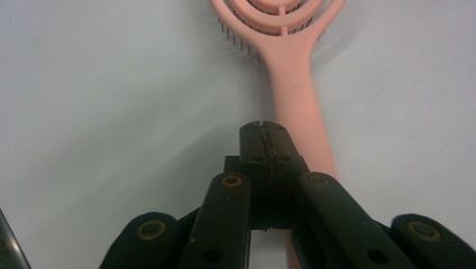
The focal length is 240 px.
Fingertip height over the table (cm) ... 2.5
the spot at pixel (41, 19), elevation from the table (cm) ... 0.0
